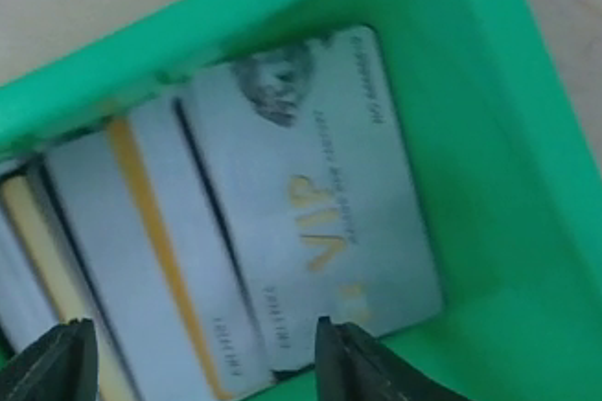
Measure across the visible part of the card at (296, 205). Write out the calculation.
Actual span ≈ 5.4 cm
Opposite edges: (225, 226), (409, 174)
Apparent span = √((409 − 225)² + (226 − 174)²) = 191 px
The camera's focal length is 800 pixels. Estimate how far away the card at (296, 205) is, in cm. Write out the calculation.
Distance from the camera = focal length × actual span / apparent span = 800 × 5.4 / 191 = 22.6 cm
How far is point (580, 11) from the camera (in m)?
0.230
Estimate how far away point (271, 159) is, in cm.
22.0
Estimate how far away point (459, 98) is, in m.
0.197
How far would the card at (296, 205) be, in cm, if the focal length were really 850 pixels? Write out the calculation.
Distance from the camera = focal length × actual span / apparent span = 850 × 5.4 / 191 = 24.0 cm
